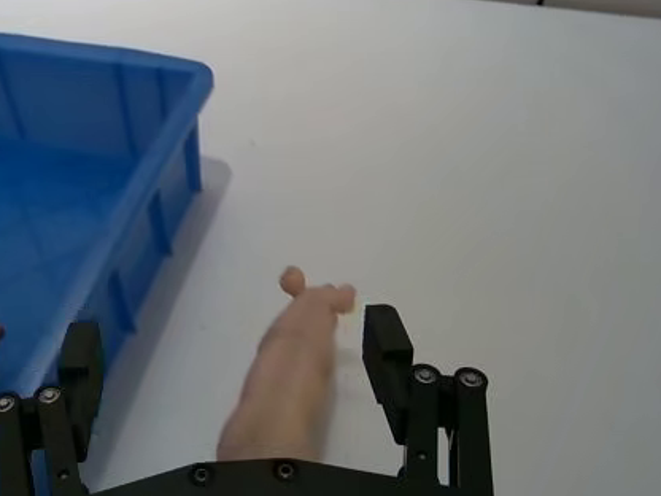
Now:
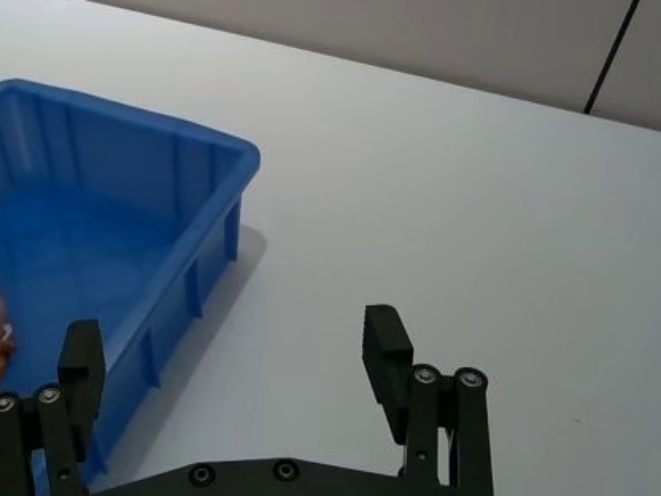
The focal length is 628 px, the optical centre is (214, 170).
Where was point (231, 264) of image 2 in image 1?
[196, 196]
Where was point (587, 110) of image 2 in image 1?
[540, 2]
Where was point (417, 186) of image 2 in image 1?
[379, 96]
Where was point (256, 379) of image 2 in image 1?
[237, 310]
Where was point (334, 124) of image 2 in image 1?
[286, 45]
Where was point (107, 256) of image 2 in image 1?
[61, 207]
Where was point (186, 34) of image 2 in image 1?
out of view
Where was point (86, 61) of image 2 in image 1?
[14, 10]
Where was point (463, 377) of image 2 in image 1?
on the gripper
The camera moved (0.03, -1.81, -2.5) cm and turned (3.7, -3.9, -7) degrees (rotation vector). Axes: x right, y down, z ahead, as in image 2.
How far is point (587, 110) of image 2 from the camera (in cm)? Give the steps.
Match in image 1: (540, 2)
Lens distortion: small
Without the rotation = (540, 2) rotated by (-3.7, 3.9, 7) degrees = (608, 83)
Parallax in y = 83 − 110 = -27 px
Pixels from centre = 83 − 170 = -87 px
Depth = (focal length × move down − pixels from centre × move ahead) / parallax = (628 × (-1.81) − (-87) × (-2.5)) / (-27) = (-1136.68 − 217.5) / (-27) = -1354.18 / (-27) = 50.2 cm
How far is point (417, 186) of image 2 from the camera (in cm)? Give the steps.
Match in image 1: (379, 96)
Lens distortion: small
Without the rotation = (379, 96) rotated by (-3.7, 3.9, 7) degrees = (430, 159)
Parallax in y = 159 − 186 = -27 px
Pixels from centre = 159 − 170 = -11 px
Depth = (focal length × move down − pixels from centre × move ahead) / parallax = (628 × (-1.81) − (-11) × (-2.5)) / (-27) = (-1136.68 − 27.5) / (-27) = -1164.18 / (-27) = 43.1 cm
